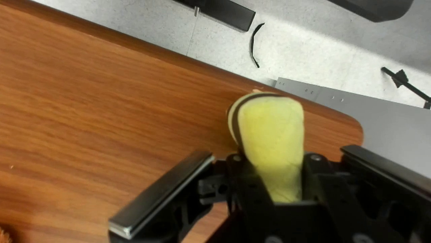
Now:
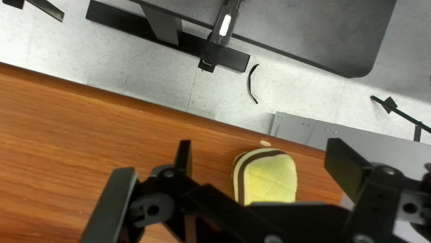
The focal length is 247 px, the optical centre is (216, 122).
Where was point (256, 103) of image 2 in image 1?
[258, 67]
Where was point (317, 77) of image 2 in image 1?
[326, 42]
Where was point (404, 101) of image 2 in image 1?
[417, 75]
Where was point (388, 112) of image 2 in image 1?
[397, 86]
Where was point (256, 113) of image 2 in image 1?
[256, 78]
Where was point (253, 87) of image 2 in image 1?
[255, 49]
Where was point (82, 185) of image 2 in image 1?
[17, 131]
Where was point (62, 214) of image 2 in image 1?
out of view
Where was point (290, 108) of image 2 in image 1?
[293, 75]
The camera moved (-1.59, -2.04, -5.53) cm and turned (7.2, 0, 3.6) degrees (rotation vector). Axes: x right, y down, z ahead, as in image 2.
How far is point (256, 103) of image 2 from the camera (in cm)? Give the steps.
In image 1: (258, 67)
Lens distortion: small
Corrected for the turn = (258, 67) rotated by (-7.2, 0, -3.6) degrees = (255, 96)
Shift in y = 96 - 103 = -7 px, too small to triangulate
Estimated depth: about 102.4 cm
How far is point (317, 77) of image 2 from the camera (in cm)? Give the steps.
In image 1: (326, 42)
Lens distortion: small
Corrected for the turn = (326, 42) rotated by (-7.2, 0, -3.6) degrees = (318, 69)
Shift in y = 69 - 77 = -8 px, too small to triangulate
Estimated depth: about 102.8 cm
